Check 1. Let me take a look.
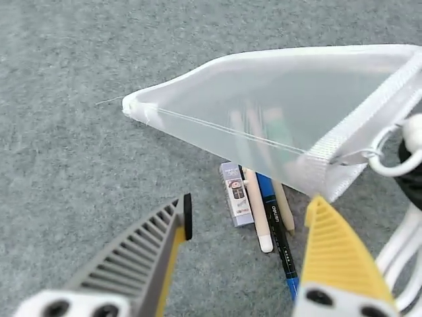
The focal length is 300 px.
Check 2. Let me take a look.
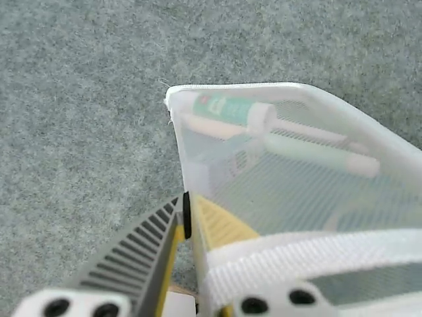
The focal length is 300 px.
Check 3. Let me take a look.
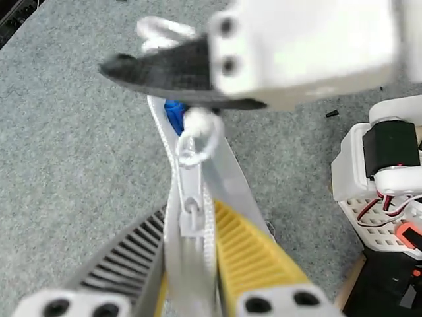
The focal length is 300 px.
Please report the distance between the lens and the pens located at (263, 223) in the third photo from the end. Close to 27.1 cm.
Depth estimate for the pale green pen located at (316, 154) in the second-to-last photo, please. About 20.0 cm from the camera.
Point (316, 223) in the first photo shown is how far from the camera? Its depth is about 10.2 cm.
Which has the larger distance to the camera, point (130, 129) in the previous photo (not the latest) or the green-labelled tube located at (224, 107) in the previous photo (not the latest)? That would be point (130, 129) in the previous photo (not the latest).
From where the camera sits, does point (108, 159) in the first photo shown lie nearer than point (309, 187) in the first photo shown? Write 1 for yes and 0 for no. 0
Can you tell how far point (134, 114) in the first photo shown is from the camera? Its depth is about 27.4 cm.
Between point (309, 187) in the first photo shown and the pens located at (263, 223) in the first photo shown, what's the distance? That's roughly 14.0 cm.
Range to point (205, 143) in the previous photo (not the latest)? Close to 20.2 cm.
